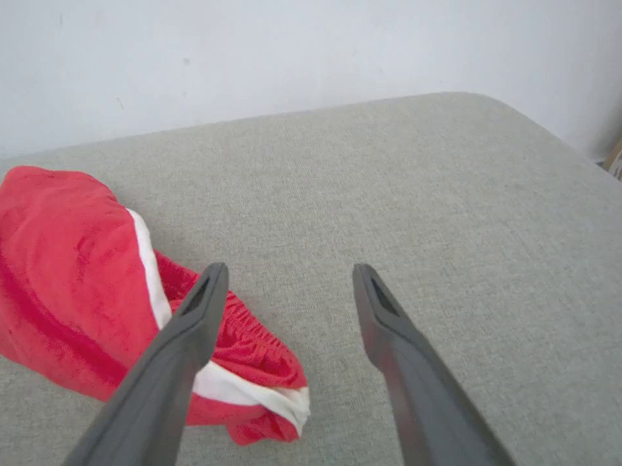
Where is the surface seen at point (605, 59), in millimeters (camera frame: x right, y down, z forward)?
(576, -340, 627)

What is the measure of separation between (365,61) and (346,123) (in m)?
0.22

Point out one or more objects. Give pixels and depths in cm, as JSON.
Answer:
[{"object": "garment", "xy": [54, 279], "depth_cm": 16.3}]

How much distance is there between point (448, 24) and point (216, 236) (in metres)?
0.53

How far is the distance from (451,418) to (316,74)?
564mm

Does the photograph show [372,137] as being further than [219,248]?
Yes

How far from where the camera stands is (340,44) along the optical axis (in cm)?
51.1

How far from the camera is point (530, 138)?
1.178 ft

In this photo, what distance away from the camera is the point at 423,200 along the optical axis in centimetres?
27.9

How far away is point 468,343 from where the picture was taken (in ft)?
0.63

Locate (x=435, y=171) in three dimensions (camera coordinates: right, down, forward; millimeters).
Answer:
(117, -59, 310)

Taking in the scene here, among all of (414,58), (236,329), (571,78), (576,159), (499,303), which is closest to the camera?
(236,329)

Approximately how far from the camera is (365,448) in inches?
6.27

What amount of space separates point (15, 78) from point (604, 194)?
0.75m

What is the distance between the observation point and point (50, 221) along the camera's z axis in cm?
18.5

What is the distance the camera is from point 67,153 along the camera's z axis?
14.77 inches

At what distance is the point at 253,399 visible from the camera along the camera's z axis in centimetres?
13.8

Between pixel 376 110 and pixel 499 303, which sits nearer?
pixel 499 303
